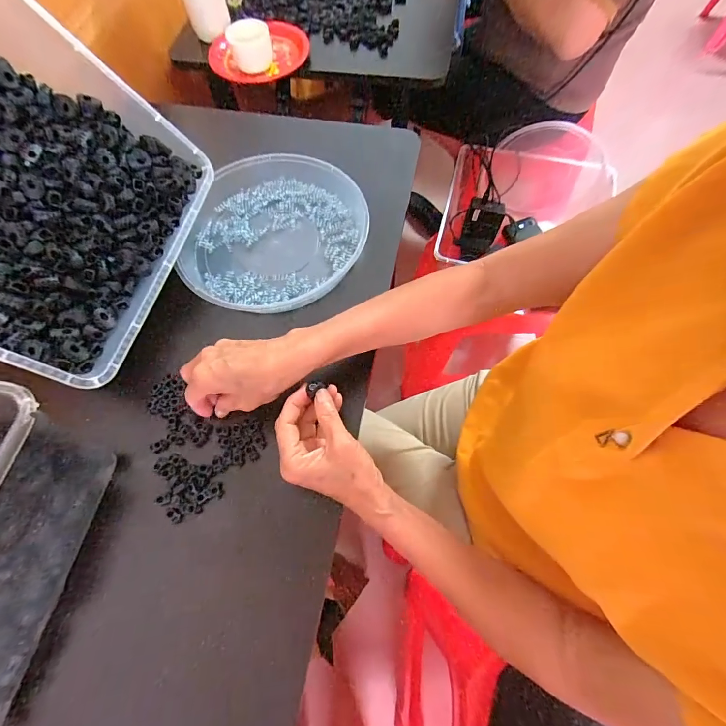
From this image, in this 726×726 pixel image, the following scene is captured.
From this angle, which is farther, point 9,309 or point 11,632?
point 9,309

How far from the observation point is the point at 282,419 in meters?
0.317

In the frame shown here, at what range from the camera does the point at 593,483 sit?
0.779ft

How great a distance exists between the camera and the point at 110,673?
337 mm

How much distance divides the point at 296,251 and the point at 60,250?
0.240 meters

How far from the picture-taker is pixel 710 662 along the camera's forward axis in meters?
0.174

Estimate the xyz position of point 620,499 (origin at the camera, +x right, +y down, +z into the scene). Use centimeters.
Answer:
(15.3, 8.1, 21.8)

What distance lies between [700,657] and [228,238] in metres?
0.542

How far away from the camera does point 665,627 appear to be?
0.640ft

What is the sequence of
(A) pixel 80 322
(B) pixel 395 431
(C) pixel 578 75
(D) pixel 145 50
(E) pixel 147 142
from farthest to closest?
(C) pixel 578 75 → (D) pixel 145 50 → (B) pixel 395 431 → (E) pixel 147 142 → (A) pixel 80 322

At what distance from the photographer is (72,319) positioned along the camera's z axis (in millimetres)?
351

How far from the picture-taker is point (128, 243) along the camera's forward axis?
391 millimetres

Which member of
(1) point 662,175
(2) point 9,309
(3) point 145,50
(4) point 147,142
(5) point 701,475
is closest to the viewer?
(5) point 701,475

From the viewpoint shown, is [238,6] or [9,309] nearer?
[9,309]

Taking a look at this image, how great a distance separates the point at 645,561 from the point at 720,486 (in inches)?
2.51

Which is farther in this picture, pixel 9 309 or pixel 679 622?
pixel 9 309

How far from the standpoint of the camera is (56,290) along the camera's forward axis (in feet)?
1.139

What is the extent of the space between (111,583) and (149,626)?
0.191ft

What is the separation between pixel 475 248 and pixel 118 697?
2.770ft

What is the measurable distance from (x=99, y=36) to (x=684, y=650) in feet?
3.112

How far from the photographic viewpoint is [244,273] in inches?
17.75

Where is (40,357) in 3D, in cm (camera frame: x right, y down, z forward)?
(-28.2, -0.5, 32.1)

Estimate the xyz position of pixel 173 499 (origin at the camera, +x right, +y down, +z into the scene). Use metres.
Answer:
(-0.179, 0.128, 0.347)
